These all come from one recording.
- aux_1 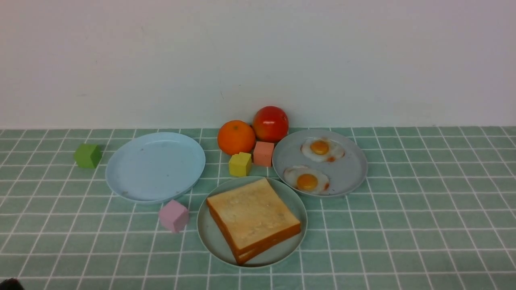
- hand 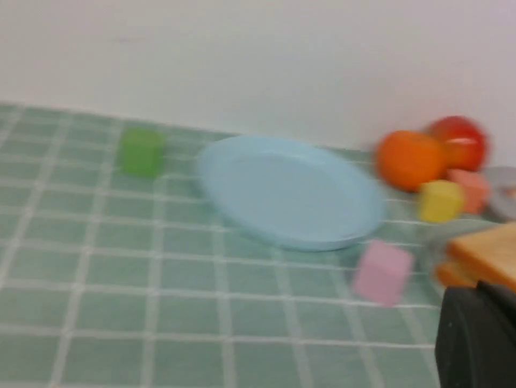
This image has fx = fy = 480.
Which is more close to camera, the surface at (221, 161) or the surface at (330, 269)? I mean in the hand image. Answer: The surface at (330, 269).
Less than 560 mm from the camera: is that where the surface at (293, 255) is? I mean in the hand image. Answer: Yep.
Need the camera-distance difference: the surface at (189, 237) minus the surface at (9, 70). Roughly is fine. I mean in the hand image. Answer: Approx. -132 mm.
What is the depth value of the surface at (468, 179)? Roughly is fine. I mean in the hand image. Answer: Approx. 514 mm.
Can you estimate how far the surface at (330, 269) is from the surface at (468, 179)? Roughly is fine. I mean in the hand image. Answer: Approx. 222 mm.
